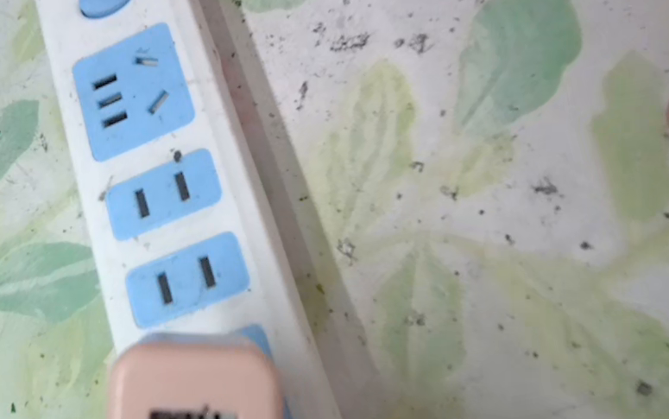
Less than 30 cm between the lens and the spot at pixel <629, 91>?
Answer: yes
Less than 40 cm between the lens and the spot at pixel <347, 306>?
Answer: yes
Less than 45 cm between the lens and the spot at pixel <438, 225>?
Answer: yes
